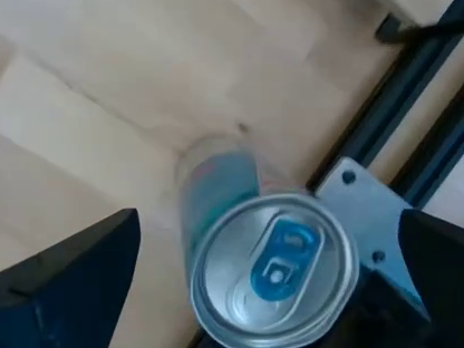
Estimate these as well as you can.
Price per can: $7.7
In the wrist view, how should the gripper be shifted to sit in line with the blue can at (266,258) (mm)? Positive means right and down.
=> (-2, 22)
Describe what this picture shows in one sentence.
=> A drink can with a silver top and a blue pull tab stands on a light wooden surface between two dark gripper fingers, next to black metal rails and a light-coloured plate with bolts.
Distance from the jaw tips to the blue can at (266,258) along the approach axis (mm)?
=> 14
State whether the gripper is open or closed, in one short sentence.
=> The gripper is open.
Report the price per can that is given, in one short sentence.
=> The price per can is $7.7.
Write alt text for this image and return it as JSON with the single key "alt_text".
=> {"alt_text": "Blurry view from above of a can with a blue pull tab on a pale wooden surface, with dark gripper fingers at both sides."}
